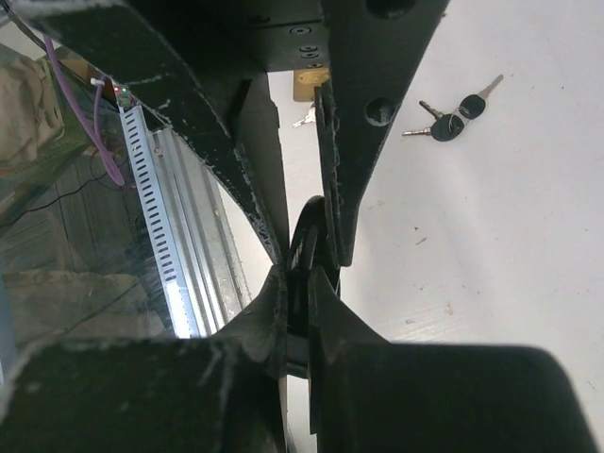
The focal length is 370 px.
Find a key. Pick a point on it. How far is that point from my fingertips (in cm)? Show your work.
Where the fingertips would meet: at (299, 272), depth ≈ 14.9 cm
Key: at (473, 106), depth ≈ 43.1 cm
Forward = object depth − fingertip depth = 43.1 − 14.9 = 28.2 cm
Right of the fingertips ≈ 20.2 cm
Down from the fingertips ≈ -16.3 cm
Distance = √(forward² + right² + down²) = √(28.2² + 20.2² + (-16.3)²) = 38.3 cm
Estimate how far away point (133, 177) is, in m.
0.563
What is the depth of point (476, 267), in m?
0.424
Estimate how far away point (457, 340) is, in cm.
42.4
